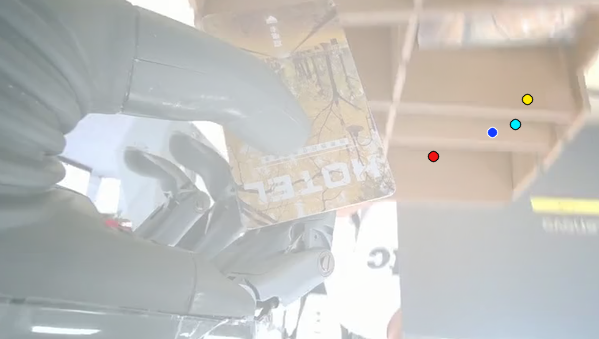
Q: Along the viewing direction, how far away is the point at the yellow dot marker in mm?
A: The depth is 198 mm.
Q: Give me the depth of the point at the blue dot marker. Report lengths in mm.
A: 219 mm, roughly.
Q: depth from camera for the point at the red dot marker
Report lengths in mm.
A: Somewhere near 282 mm.
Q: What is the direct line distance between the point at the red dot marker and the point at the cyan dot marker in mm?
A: Roughly 71 mm in a straight line.
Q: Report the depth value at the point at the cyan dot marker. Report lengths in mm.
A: I'd say 220 mm.
